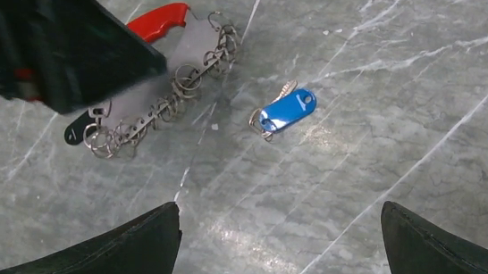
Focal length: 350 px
To center the gripper on the red curved clip seen at (x=153, y=25), go left or right? Reply in plain English. Left, I think.
my fingertips and the blue key, less than 20 cm apart? True or false? True.
Teleop check — nudging the hand 10 cm forward, would it still be short of the red curved clip seen at (x=153, y=25)? True or false? True.
